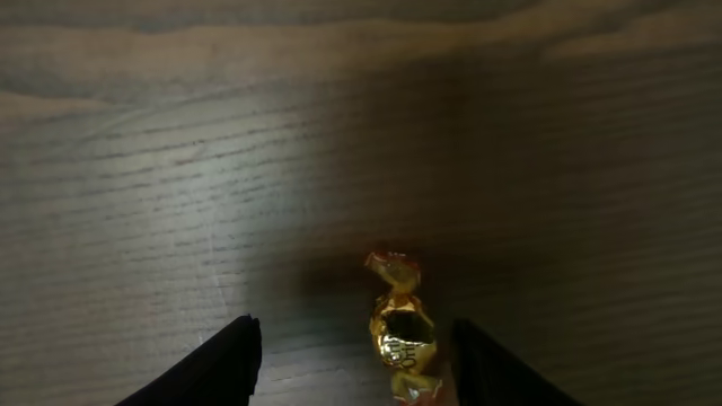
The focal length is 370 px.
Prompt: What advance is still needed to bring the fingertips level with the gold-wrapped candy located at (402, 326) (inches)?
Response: 0.4 inches.

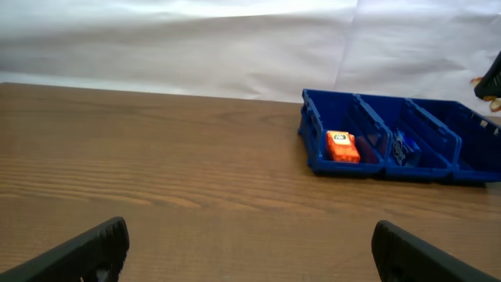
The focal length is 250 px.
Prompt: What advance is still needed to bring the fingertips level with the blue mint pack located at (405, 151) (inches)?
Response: 11.4 inches.

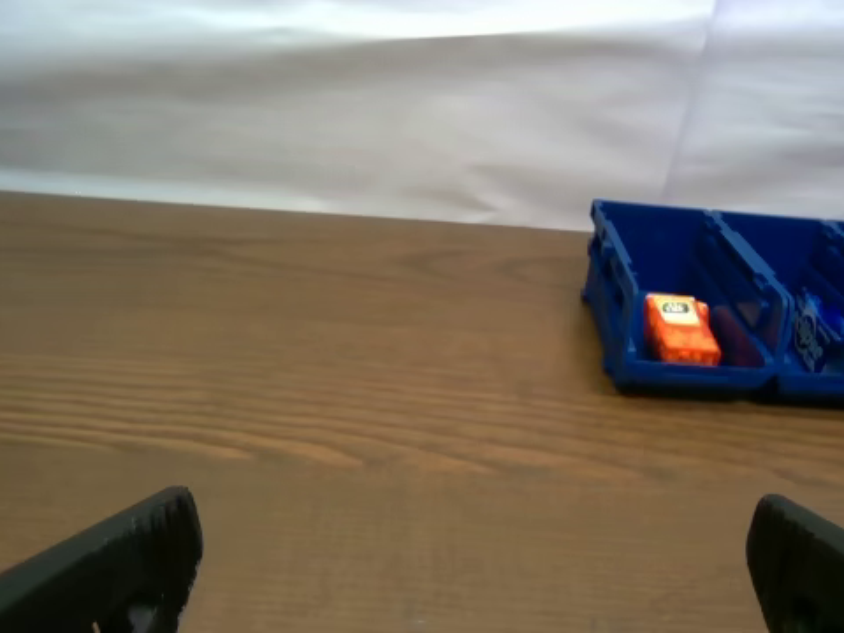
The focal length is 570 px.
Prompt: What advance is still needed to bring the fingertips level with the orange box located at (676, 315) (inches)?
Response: 11.3 inches.

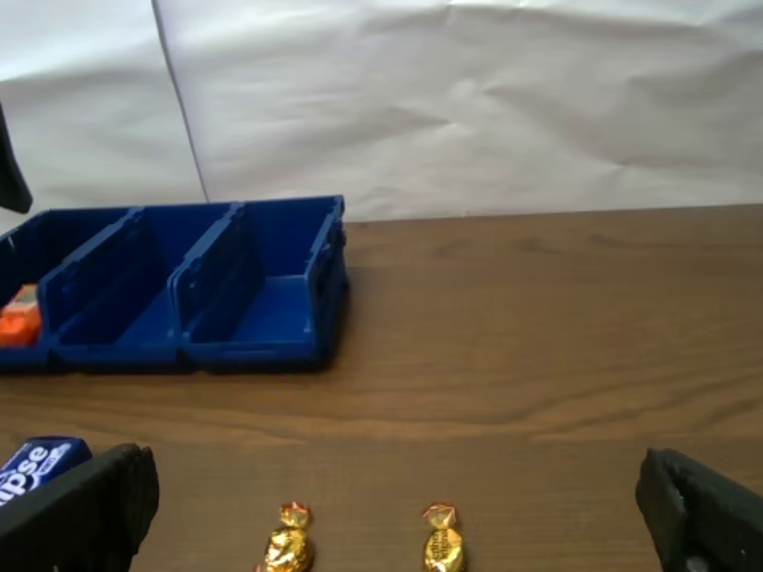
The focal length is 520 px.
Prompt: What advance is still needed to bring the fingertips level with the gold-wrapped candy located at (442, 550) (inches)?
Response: 3.4 inches.

